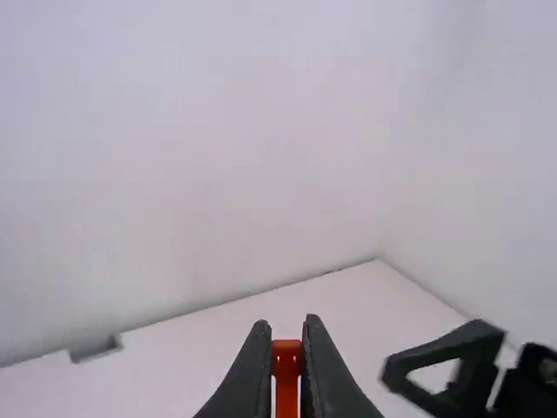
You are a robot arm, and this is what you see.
what is distance of the spot at (121,261) to the camera
(A) 47.7 cm
(B) 25.6 cm
(C) 13.7 cm
A
what is distance of the spot at (72,150) to the camera
(A) 7.8 cm
(B) 3.5 cm
(C) 37.4 cm
(D) 17.1 cm
C
what is distance of the spot at (134,126) to the camera
(A) 40.9 cm
(B) 29.0 cm
A
what is distance of the spot at (267,55) to the camera
(A) 29.7 cm
(B) 18.2 cm
(C) 78.8 cm
(D) 48.4 cm
D
what is distance of the spot at (321,301) to the camera
(A) 128.9 cm
(B) 74.9 cm
B
what is distance of the spot at (480,50) to the camera
(A) 81.4 cm
(B) 45.5 cm
(C) 25.5 cm
A
Compute the depth of the spot at (108,372) in camera coordinates.
(A) 197.1 cm
(B) 120.1 cm
(C) 44.5 cm
(D) 73.1 cm
C
So how far is the spot at (480,50) from the spot at (121,261)?
(A) 26.0 cm
(B) 59.8 cm
(C) 90.7 cm
(D) 39.5 cm
C
